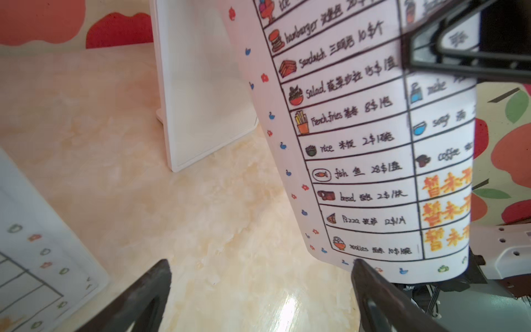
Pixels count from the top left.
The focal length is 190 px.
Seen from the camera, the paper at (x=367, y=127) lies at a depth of 121 millimeters.
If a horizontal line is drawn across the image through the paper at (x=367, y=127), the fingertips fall below it.
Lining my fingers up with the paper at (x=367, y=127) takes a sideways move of 69 millimeters right.
